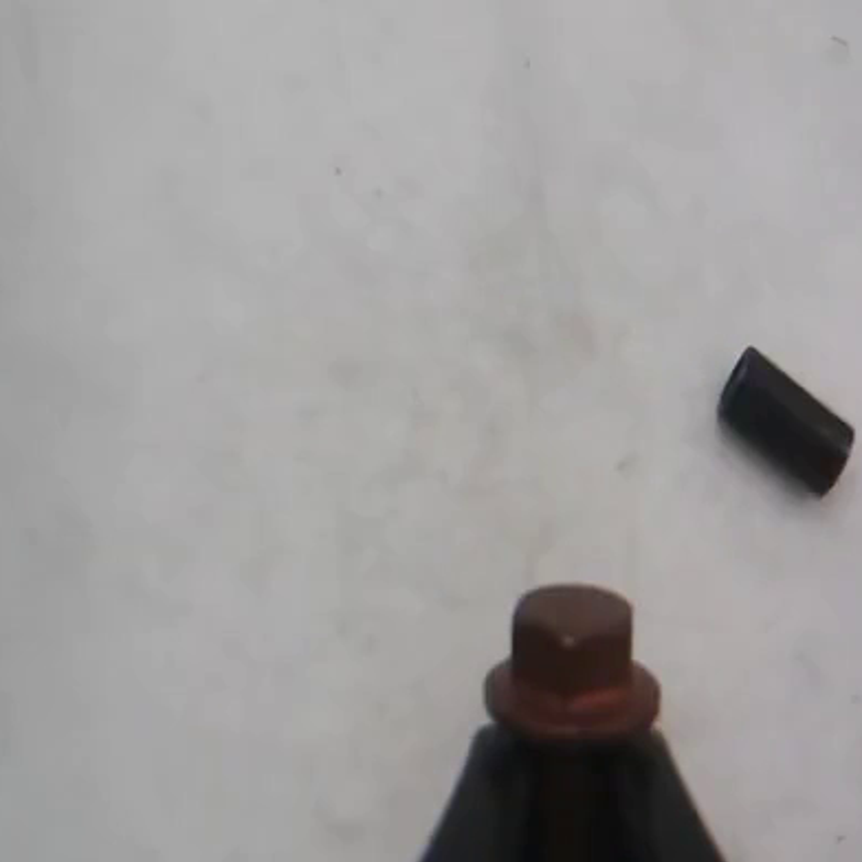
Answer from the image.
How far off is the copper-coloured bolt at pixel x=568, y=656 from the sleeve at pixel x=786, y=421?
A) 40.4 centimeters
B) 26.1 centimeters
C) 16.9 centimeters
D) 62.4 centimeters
C)
